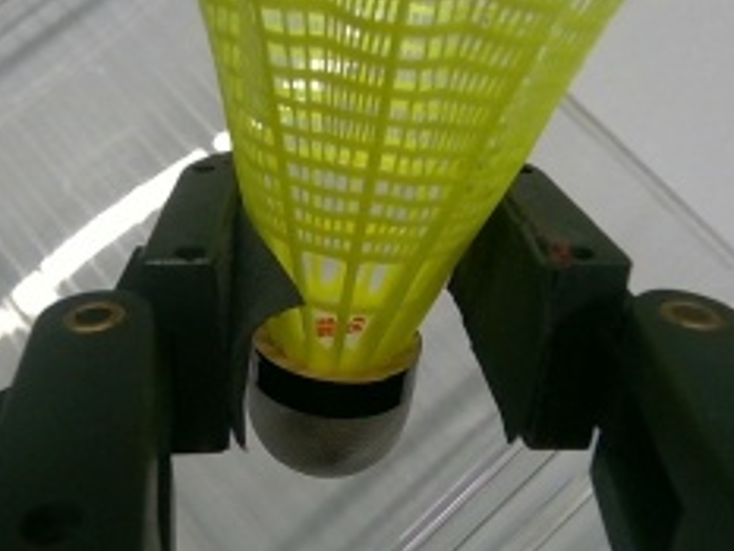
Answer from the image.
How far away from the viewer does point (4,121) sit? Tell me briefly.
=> In this image, the depth of point (4,121) is roughly 24.2 centimeters.
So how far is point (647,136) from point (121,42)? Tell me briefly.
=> Going straight from point (647,136) to point (121,42) covers 19.9 centimeters.
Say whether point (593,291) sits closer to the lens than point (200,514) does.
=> yes
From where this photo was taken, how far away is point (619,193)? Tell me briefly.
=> Point (619,193) appears at a camera distance of 25.0 centimeters.
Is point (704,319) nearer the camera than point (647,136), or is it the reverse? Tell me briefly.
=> Measured from the camera, the closer of point (704,319) and point (647,136) is point (704,319).
